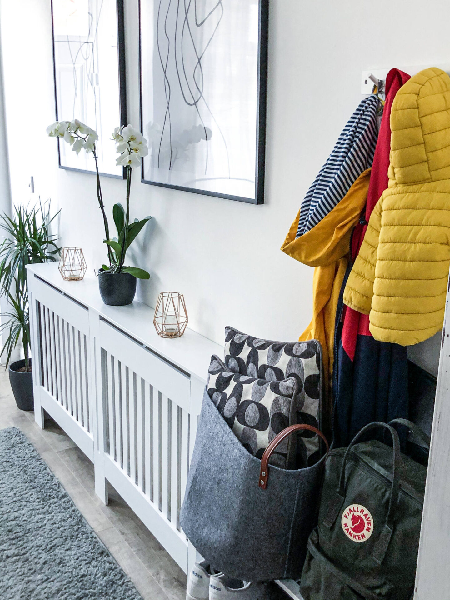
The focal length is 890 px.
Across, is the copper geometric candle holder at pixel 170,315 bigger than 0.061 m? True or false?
true

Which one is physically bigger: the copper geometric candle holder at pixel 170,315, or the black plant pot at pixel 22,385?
black plant pot

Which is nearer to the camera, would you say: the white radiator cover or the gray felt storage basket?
gray felt storage basket

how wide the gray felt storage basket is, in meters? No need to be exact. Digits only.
0.4

